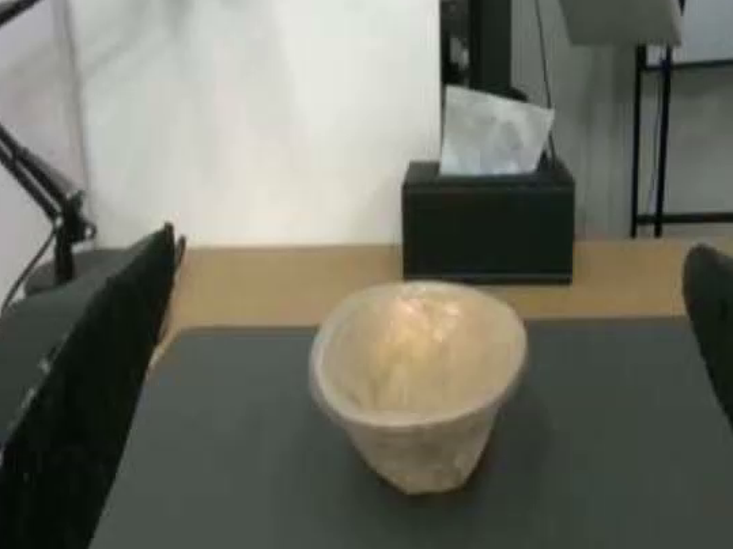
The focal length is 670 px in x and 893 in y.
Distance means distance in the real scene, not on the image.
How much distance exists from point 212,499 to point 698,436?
35.6 centimetres

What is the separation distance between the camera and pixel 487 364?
49.8 cm

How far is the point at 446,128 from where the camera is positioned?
79.8 centimetres

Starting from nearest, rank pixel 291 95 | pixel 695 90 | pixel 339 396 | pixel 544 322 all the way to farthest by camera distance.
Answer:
pixel 339 396
pixel 544 322
pixel 291 95
pixel 695 90

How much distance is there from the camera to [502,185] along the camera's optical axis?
755 mm

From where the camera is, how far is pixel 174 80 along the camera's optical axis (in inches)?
36.97

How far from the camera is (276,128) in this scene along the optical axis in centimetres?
93.3

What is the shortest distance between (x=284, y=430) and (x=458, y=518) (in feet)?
0.533

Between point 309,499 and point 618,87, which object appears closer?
point 309,499

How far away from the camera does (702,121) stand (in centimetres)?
281.5

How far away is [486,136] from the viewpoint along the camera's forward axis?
0.785m

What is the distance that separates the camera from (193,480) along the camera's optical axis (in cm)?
48.4

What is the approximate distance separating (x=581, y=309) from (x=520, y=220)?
10.4cm

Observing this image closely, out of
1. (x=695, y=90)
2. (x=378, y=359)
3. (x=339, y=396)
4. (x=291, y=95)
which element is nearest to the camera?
(x=339, y=396)

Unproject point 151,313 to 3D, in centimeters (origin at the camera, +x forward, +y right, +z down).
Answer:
(12.3, -4.0, 0.5)

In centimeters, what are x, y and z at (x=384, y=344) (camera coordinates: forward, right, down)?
(54.1, 1.4, 4.2)

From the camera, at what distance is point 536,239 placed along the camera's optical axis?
2.478 feet

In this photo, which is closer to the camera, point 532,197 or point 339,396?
point 339,396

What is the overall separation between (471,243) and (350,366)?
11.72 inches

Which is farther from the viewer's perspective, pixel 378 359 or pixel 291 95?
pixel 291 95

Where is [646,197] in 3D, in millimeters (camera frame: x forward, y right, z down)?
(2901, 1231, -254)

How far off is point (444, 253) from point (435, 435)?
387 mm

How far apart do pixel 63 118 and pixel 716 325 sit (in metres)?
0.974
